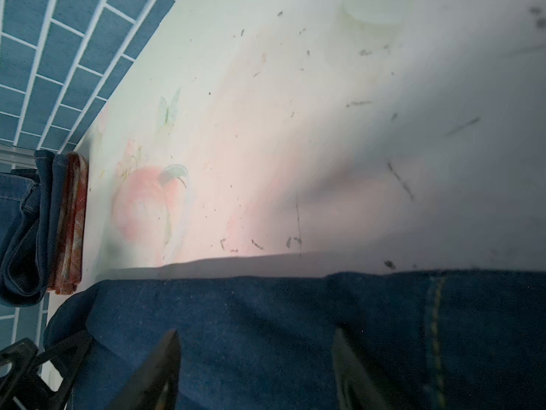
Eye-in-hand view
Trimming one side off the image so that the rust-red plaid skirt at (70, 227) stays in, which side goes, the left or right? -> Right.
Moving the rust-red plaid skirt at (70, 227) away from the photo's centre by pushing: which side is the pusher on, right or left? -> Right.
